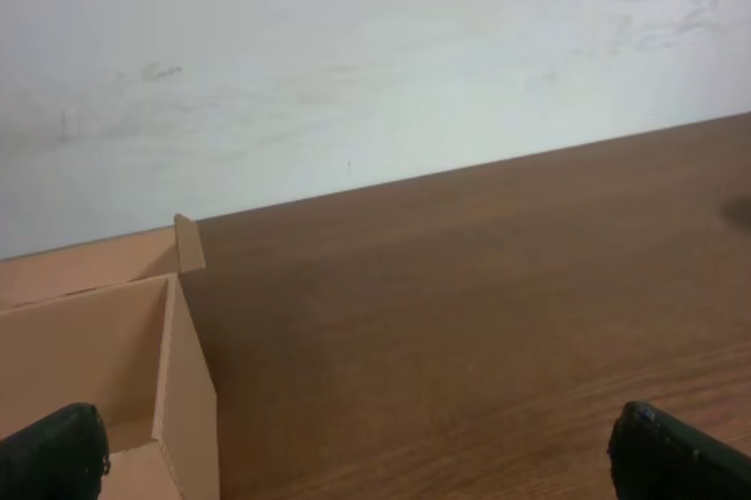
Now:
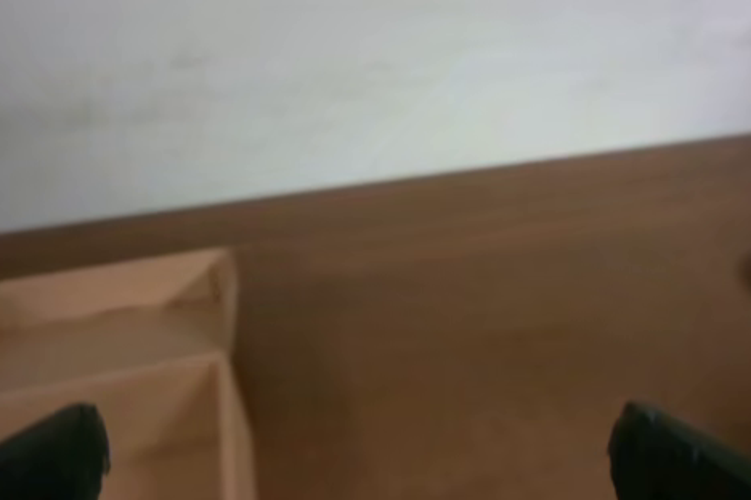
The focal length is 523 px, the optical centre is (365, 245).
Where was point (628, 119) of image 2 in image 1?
[591, 113]
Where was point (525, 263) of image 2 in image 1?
[504, 232]
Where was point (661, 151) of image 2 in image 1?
[631, 142]
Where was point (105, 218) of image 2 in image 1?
[85, 244]
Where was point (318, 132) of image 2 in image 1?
[290, 141]
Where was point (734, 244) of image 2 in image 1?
[715, 196]
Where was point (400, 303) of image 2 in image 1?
[377, 274]
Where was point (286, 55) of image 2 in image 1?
[252, 64]
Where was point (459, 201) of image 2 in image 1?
[435, 195]
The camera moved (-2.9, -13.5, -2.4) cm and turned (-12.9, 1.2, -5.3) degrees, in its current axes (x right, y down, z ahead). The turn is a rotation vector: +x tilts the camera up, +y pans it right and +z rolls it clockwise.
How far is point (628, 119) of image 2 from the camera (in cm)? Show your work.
Same point in image 1: (591, 113)
Lens distortion: small
Without the rotation = (591, 113) rotated by (12.9, -1.2, 5.3) degrees = (614, 4)
Disparity in y = 4 - 119 = -115 px
Pixels from centre = 4 - 245 = -241 px
Depth = (focal length * move down - pixels from centre * move ahead) / disparity = (523 * (-13.5) - (-241) * (-2.4)) / (-115) = (-7060.5 - 578.4) / (-115) = -7638.9 / (-115) = 66.4 cm
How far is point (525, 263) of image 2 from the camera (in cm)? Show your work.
Same point in image 1: (504, 232)
Lens distortion: small
Without the rotation = (504, 232) rotated by (12.9, -1.2, 5.3) degrees = (502, 125)
Disparity in y = 125 - 263 = -138 px
Pixels from centre = 125 - 245 = -120 px
Depth = (focal length * move down - pixels from centre * move ahead) / disparity = (523 * (-13.5) - (-120) * (-2.4)) / (-138) = (-7060.5 - 288) / (-138) = -7348.5 / (-138) = 53.2 cm
